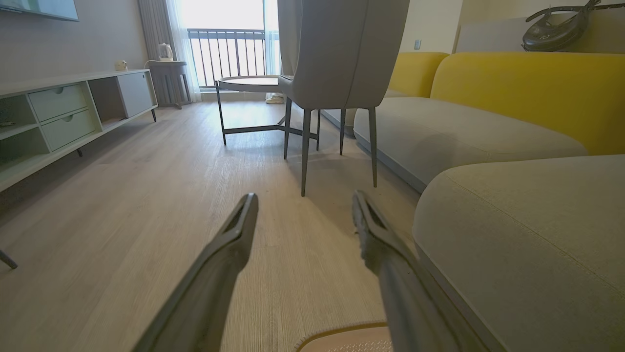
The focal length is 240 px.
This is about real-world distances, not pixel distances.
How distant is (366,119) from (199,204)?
1.113m

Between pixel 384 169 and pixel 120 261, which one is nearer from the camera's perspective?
pixel 120 261

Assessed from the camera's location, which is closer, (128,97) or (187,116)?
(128,97)

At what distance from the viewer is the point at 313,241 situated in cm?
85.9

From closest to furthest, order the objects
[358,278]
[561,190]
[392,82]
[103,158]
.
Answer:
[561,190] < [358,278] < [103,158] < [392,82]

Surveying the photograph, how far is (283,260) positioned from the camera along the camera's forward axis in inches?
30.60

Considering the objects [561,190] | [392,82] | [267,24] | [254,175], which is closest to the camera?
[561,190]

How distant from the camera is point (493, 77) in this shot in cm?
127.9

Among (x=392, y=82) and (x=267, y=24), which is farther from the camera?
(x=267, y=24)

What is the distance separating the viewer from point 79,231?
2.917 ft

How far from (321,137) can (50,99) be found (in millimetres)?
1627

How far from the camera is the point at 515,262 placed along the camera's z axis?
417 millimetres

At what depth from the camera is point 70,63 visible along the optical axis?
1718mm

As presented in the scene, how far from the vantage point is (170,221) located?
0.963m

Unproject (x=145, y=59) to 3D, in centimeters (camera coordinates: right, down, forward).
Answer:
(-202.3, -132.6, 286.1)

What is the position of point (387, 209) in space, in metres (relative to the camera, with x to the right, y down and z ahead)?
(0.334, 0.182, 1.040)

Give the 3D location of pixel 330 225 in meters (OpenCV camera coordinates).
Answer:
(0.079, 0.226, 0.942)

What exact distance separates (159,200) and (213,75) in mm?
2829

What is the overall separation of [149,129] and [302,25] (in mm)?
1920

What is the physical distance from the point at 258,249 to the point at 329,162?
81.3 cm

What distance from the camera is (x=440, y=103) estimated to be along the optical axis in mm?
1352

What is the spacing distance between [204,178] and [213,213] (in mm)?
365

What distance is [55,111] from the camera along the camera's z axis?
1182 millimetres
